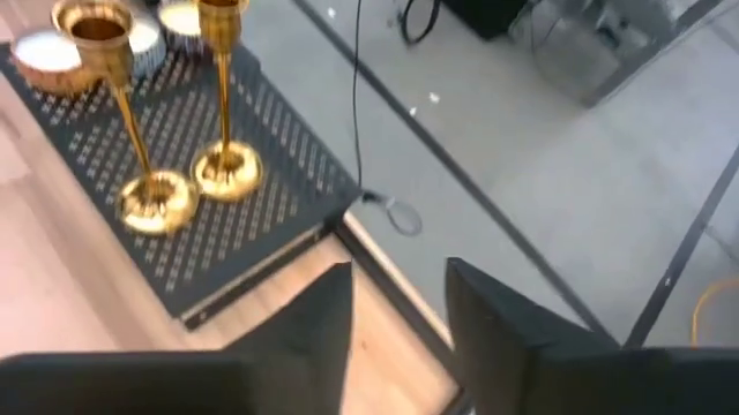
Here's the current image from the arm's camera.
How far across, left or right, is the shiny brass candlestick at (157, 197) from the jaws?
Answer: The sideways correction needed to align the end effector with the shiny brass candlestick at (157, 197) is 19.3 centimeters left.
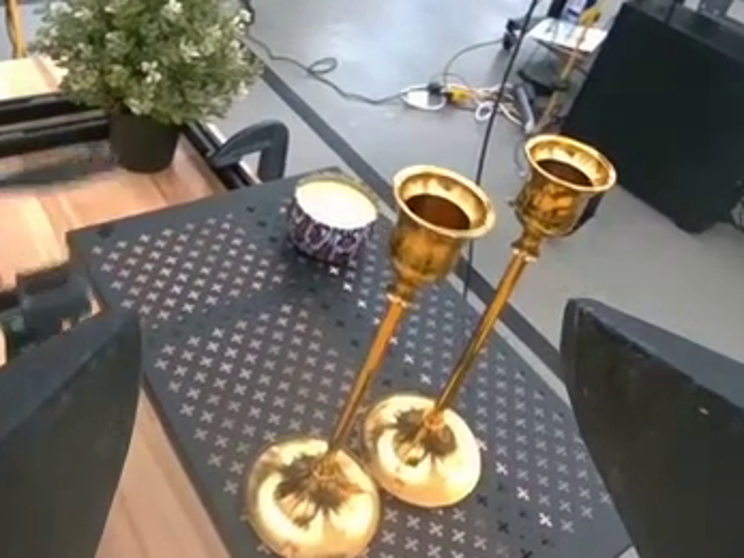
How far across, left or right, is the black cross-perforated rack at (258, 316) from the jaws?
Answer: The sideways correction needed to align the end effector with the black cross-perforated rack at (258, 316) is 3.2 centimeters left.
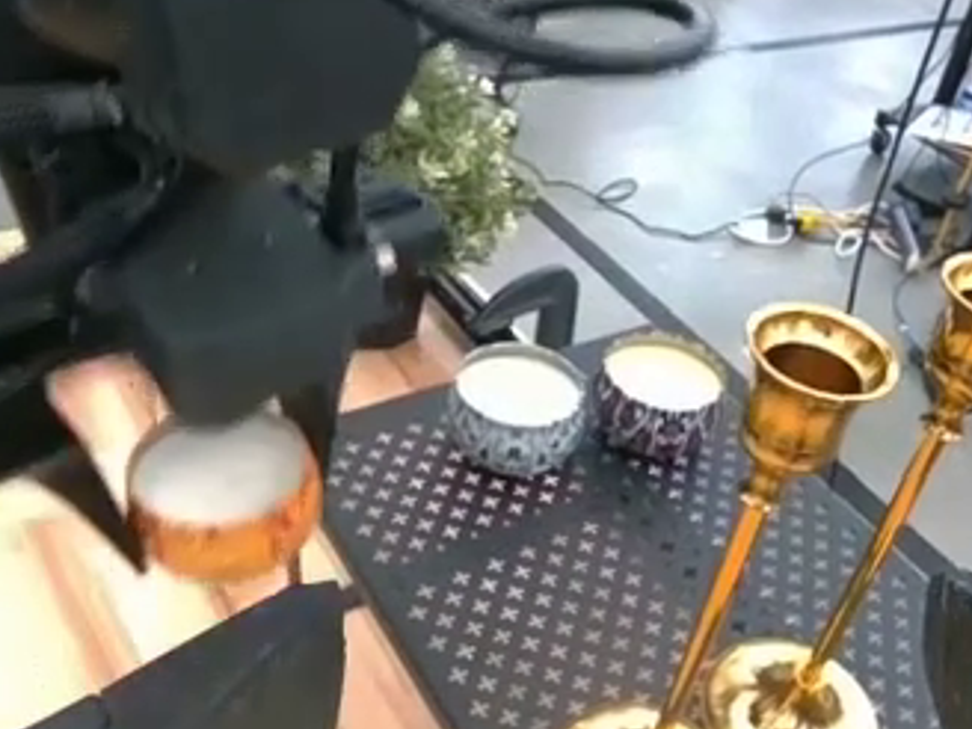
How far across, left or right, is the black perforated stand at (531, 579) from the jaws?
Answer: The sideways correction needed to align the end effector with the black perforated stand at (531, 579) is 1.9 centimeters left.
